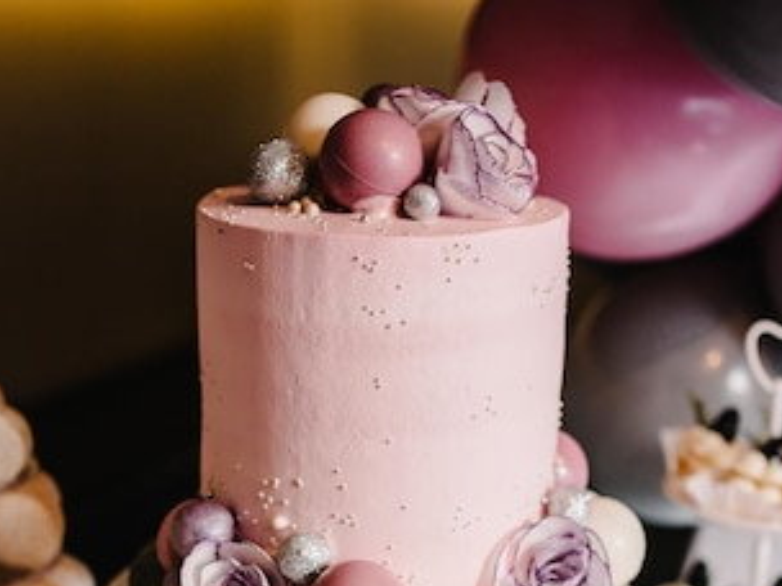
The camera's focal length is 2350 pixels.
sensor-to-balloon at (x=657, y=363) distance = 125.7 cm.
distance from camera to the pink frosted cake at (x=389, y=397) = 96.1 cm.
